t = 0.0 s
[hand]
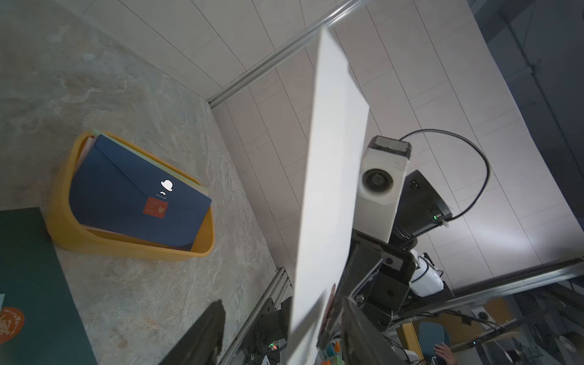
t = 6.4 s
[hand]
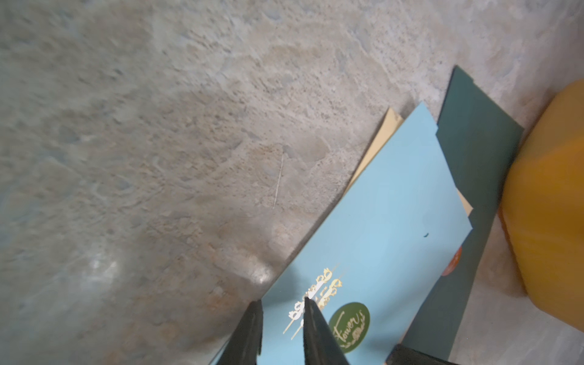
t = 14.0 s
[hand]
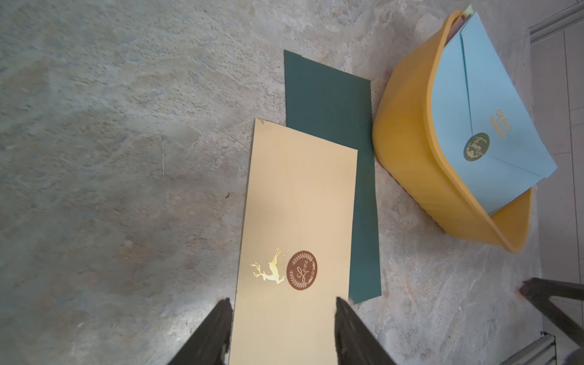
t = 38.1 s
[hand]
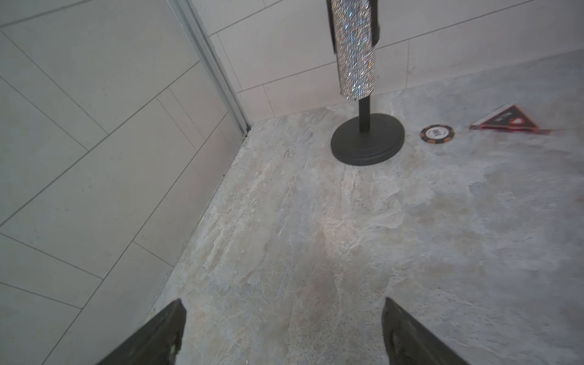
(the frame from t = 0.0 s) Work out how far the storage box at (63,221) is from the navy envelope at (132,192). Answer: approximately 3.4 in
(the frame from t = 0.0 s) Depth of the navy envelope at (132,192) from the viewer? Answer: approximately 12.2 in
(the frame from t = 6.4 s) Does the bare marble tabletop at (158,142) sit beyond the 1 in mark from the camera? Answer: yes
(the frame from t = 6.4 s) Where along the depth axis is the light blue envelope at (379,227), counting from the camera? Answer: approximately 4.6 in
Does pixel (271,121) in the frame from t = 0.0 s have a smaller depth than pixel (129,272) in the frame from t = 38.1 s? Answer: no
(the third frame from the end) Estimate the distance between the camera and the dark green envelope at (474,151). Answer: approximately 5.7 in
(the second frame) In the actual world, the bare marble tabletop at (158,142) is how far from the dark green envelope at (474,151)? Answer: approximately 7.6 in
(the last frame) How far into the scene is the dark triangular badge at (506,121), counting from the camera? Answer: approximately 10.4 in
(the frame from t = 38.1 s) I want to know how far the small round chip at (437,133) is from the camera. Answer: approximately 11.3 in
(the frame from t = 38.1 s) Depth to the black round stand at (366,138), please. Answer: approximately 12.6 in
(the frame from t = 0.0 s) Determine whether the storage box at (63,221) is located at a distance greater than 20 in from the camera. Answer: no
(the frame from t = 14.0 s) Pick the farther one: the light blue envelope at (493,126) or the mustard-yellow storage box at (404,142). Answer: the light blue envelope
